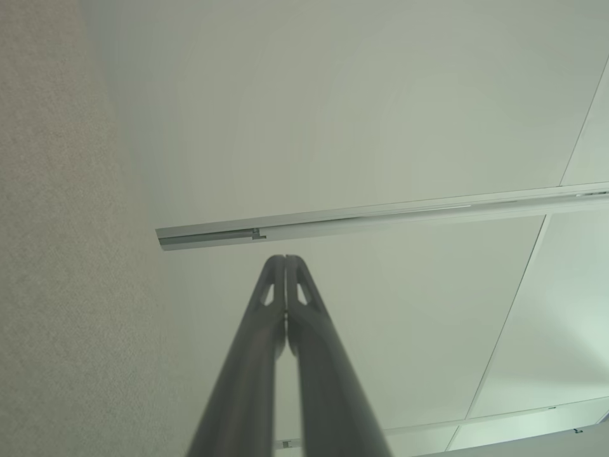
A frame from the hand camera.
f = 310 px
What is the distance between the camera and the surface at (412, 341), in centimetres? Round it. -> 103 cm.
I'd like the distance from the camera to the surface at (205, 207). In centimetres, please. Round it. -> 71 cm.
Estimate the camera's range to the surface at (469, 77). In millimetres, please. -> 653 mm.
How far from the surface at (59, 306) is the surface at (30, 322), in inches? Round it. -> 1 in.
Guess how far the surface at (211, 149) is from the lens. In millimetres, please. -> 647 mm.
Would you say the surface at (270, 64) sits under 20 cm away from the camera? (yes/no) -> No.
